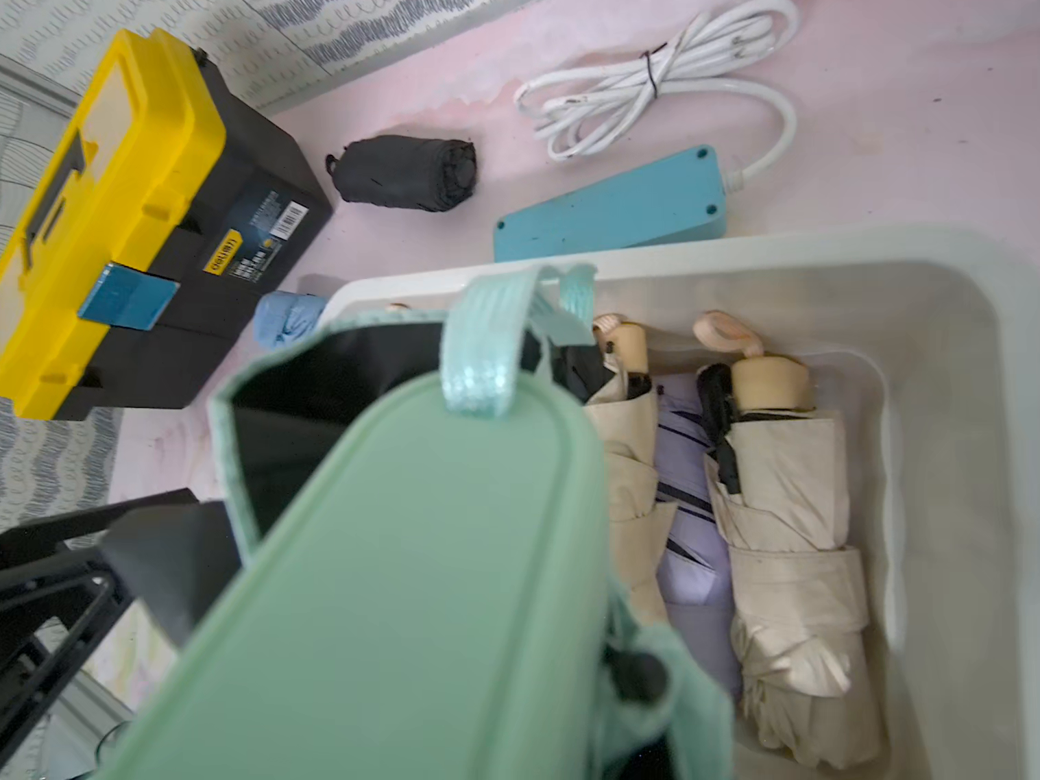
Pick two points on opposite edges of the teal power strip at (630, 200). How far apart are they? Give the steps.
Real size ~ 14.6 cm
Edges: (510, 213), (724, 190)
Size in pixels = sqrt((724 - 510)**2 + (213 - 190)**2) = 215 px
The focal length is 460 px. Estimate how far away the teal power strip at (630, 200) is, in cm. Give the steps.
Distance from the camera = focal length * real size / size in pixels = 460 * 14.6 / 215 = 31.2 cm
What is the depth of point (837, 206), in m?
0.27
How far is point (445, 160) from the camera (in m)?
0.38
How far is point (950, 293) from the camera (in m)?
0.14
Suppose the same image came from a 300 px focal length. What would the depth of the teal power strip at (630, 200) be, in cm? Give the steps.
Distance from the camera = focal length * real size / size in pixels = 300 * 14.6 / 215 = 20.4 cm
